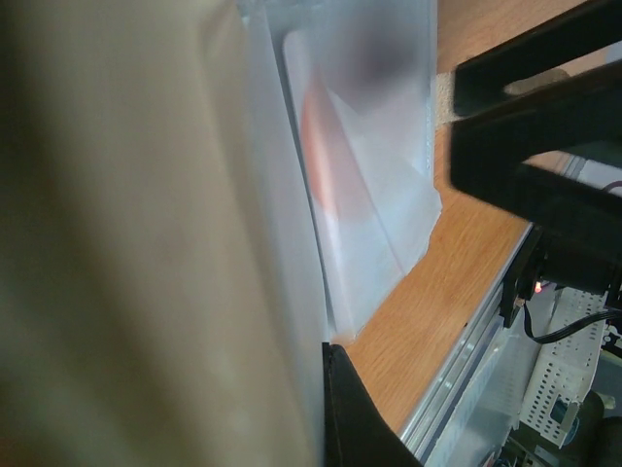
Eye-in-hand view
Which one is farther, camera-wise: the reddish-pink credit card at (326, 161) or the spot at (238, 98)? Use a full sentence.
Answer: From the camera's viewpoint, the farther of the reddish-pink credit card at (326, 161) and the spot at (238, 98) is the reddish-pink credit card at (326, 161).
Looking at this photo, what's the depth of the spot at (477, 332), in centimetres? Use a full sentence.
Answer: From the viewpoint of this photo, the spot at (477, 332) is 31.1cm away.
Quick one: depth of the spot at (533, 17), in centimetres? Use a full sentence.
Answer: Measured from the camera, the spot at (533, 17) is 22.1cm away.
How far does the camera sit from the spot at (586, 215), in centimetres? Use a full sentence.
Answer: The camera sees the spot at (586, 215) at a depth of 7.5cm.
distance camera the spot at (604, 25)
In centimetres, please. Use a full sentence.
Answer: The camera sees the spot at (604, 25) at a depth of 9.0cm.
